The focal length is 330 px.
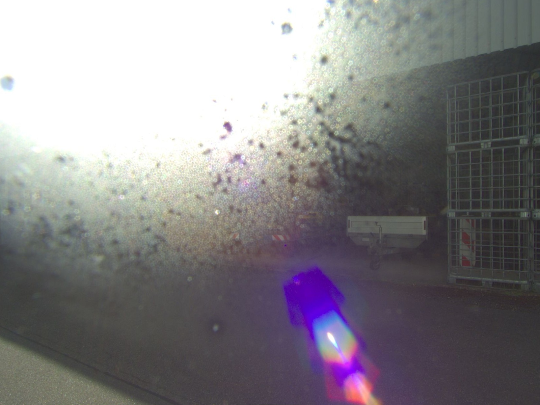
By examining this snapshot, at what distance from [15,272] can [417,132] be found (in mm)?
15289

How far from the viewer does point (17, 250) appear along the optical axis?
11751 millimetres

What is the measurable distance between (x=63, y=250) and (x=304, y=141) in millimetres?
11543

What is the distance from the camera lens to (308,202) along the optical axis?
13585 millimetres

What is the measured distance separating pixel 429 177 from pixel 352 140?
19.1 ft

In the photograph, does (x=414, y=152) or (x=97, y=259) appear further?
(x=414, y=152)

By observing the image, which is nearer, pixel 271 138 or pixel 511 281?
pixel 511 281

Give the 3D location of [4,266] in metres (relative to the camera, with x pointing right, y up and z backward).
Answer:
(-7.04, -1.62, -8.67)

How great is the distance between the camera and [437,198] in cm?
1896

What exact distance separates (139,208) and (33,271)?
12594 mm

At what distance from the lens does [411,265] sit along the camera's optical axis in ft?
26.8

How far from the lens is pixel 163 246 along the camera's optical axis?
11.0 metres

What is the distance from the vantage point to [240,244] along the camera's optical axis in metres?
8.82

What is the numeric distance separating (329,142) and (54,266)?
1304cm

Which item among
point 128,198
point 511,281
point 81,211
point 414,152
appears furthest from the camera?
point 128,198

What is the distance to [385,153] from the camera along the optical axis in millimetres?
18818

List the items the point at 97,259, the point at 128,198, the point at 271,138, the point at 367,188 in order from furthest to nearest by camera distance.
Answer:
the point at 128,198 > the point at 367,188 > the point at 271,138 > the point at 97,259

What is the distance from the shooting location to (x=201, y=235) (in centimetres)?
1213

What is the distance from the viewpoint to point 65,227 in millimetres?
13699

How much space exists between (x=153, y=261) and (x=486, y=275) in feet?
25.9

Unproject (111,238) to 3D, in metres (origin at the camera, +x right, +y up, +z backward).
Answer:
(-7.18, -1.59, -14.91)

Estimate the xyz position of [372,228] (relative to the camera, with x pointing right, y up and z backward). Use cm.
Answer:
(254, -62, -822)

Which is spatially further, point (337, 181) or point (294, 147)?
point (337, 181)
